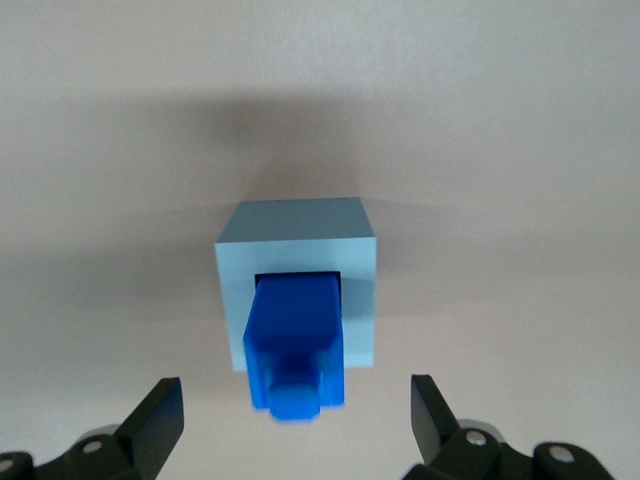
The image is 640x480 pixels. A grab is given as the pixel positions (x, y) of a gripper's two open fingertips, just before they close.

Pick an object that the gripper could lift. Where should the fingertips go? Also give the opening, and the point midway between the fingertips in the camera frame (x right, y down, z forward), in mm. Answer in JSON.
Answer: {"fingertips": [[213, 356], [381, 347]], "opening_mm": 85, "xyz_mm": [-14, 57, 196]}

